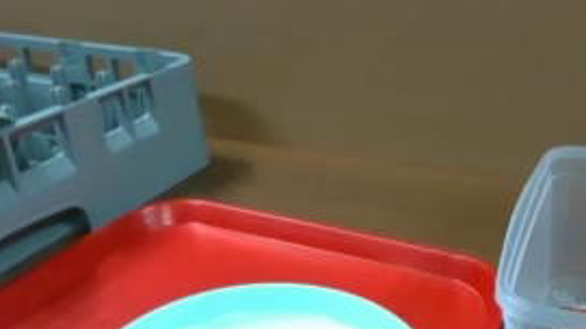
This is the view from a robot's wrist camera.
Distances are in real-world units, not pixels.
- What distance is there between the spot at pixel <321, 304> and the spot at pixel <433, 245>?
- around 12.5 centimetres
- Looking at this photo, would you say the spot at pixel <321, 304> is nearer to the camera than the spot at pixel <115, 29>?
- yes
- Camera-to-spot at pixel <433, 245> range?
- around 51.2 centimetres
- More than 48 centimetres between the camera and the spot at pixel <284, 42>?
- yes
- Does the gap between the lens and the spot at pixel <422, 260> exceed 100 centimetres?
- no
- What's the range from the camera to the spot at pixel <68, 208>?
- around 53.5 centimetres
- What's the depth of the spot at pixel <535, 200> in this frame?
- around 34.6 centimetres
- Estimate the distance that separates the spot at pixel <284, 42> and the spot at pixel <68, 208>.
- around 25.2 centimetres
